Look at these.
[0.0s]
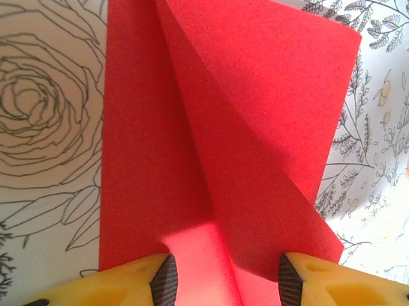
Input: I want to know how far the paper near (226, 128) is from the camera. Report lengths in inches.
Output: 3.4 inches
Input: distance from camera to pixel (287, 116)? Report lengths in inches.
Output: 4.1 inches
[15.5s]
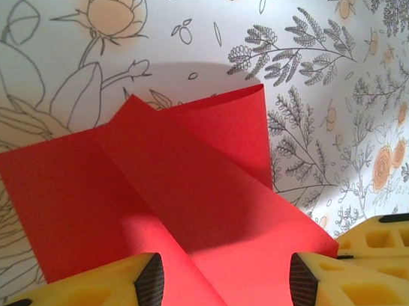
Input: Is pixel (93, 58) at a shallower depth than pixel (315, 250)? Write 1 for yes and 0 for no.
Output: 1
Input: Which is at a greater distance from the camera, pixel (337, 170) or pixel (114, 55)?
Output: pixel (337, 170)
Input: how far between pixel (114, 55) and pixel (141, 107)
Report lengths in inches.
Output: 0.6 inches
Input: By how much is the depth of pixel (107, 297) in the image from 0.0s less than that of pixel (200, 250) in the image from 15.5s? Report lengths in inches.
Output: 1.4 inches
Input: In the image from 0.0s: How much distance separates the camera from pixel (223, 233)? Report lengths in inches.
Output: 3.9 inches
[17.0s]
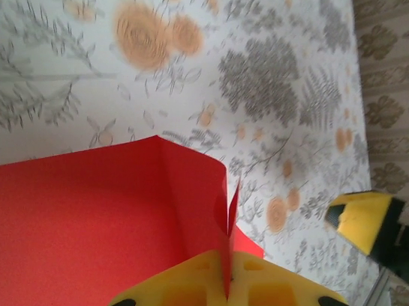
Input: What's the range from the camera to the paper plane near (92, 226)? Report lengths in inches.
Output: 6.9 inches
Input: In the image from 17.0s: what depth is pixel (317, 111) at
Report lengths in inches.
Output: 15.8 inches
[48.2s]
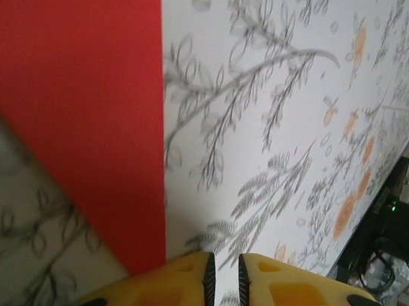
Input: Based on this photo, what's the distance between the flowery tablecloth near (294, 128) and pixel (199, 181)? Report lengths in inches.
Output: 2.1 inches
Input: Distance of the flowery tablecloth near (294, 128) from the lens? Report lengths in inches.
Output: 4.6 inches
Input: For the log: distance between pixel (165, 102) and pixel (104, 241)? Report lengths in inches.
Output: 1.3 inches
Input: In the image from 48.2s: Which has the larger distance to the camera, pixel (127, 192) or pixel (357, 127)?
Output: pixel (357, 127)
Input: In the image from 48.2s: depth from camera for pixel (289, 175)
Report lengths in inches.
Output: 5.0 inches
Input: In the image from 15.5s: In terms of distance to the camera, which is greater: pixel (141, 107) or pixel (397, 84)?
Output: pixel (397, 84)
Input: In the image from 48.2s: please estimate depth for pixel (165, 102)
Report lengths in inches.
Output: 2.7 inches
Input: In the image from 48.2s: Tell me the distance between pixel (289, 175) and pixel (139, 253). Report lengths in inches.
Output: 3.1 inches
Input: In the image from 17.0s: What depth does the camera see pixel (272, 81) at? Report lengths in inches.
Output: 12.7 inches
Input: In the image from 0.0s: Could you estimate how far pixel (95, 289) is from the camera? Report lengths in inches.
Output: 2.7 inches
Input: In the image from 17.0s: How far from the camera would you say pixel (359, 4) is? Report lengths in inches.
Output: 22.9 inches
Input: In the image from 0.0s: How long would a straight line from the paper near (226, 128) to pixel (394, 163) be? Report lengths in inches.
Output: 6.5 inches
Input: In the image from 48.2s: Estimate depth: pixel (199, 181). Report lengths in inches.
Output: 3.3 inches
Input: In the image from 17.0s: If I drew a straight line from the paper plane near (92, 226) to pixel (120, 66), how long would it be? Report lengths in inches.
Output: 4.1 inches
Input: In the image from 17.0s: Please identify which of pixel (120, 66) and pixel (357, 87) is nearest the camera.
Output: pixel (120, 66)
